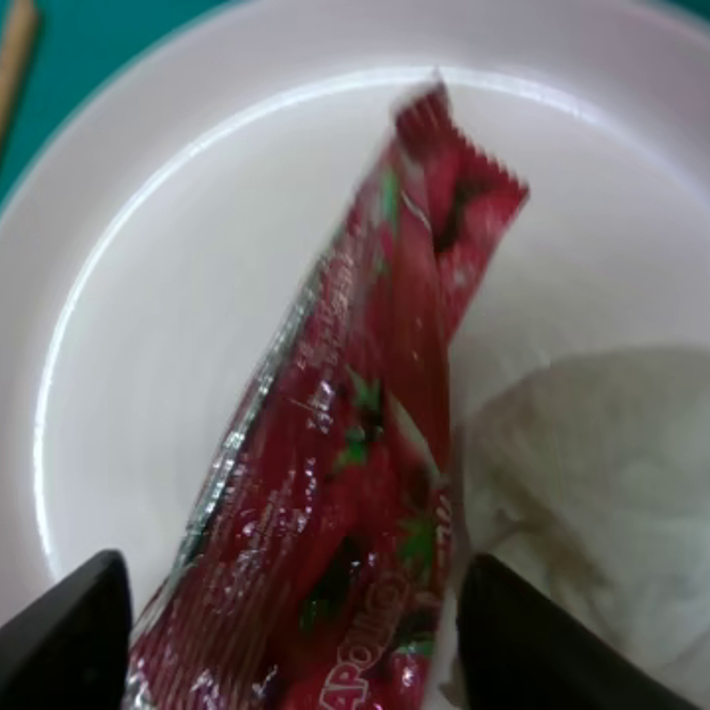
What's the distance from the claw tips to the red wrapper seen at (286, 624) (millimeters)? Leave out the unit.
8

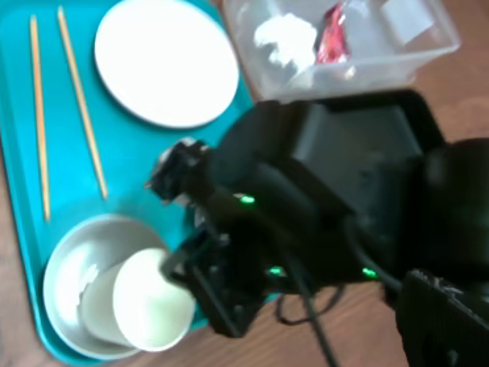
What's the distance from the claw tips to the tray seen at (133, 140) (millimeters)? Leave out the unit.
405

